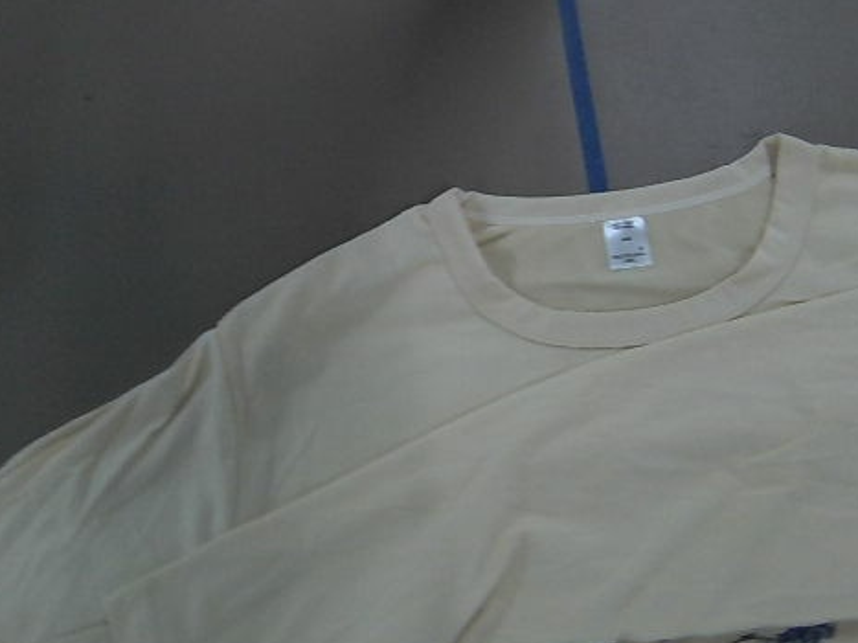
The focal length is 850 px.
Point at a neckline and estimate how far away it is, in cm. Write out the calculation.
Position in the image: (781, 157)
Endpoints: (456, 282), (807, 223)
Size in pixels = √((807 - 456)² + (282 - 223)²) = 356 px
Actual size ≈ 17.5 cm
Distance = focal length × actual size / size in pixels = 850 × 17.5 / 356 = 41.8 cm
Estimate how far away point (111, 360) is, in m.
0.428
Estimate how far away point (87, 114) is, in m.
0.483
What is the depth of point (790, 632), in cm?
35.3
